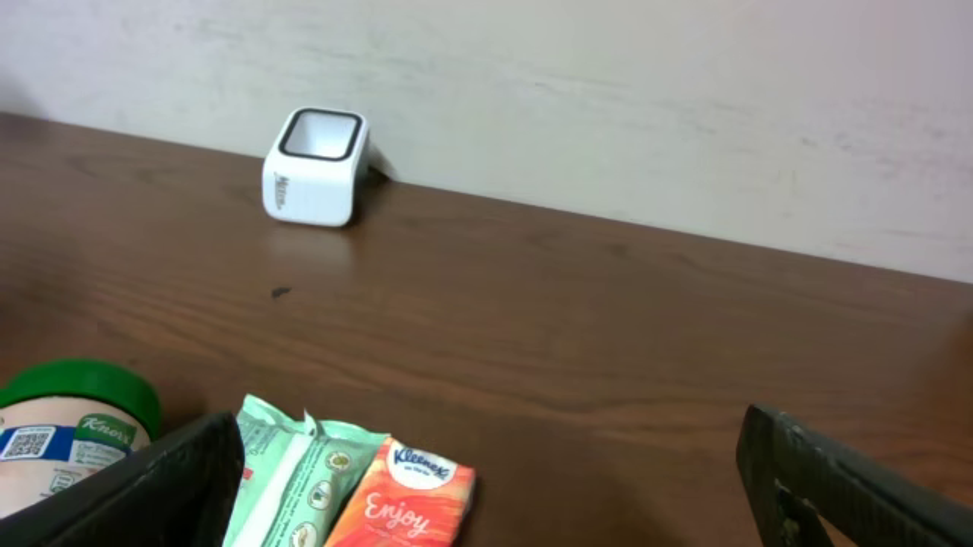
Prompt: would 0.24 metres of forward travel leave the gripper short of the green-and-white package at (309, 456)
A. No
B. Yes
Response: A

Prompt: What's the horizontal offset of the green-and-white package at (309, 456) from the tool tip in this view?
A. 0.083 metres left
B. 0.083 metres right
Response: A

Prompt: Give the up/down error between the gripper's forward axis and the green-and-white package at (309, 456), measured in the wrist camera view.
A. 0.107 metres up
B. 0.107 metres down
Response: B

